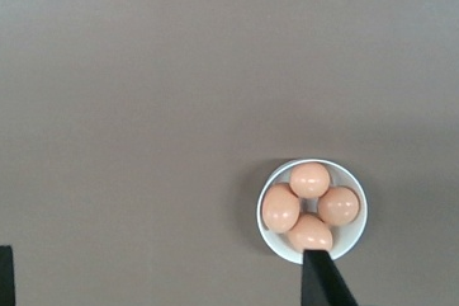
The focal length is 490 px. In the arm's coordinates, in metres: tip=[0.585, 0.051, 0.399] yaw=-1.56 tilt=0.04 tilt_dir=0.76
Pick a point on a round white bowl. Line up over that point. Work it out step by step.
Round white bowl: at (356, 206)
Where the gripper would land: (190, 101)
Error right in the image ≈ 0.179 m
Error up in the image ≈ -0.111 m
Image right, in the arm's axes = (cos(yaw), sin(yaw)) = (cos(-1.56), sin(-1.56)) = (0.011, -1.000)
Image up, in the arm's axes = (-sin(yaw), cos(yaw)) = (1.000, 0.011)
Move = error right * image right + error up * image up = 0.179 * (0.011, -1.000) + (-0.111) * (1.000, 0.011) = (-0.109, -0.180) m
Target = tip + move = (0.585, 0.051) + (-0.109, -0.180) = (0.476, -0.129) m
Length of the move = sqrt((-0.109)^2 + (-0.180)^2) = 0.210 m
Already lined up (within 0.02 m)? 0.210 >= 0.02, so no
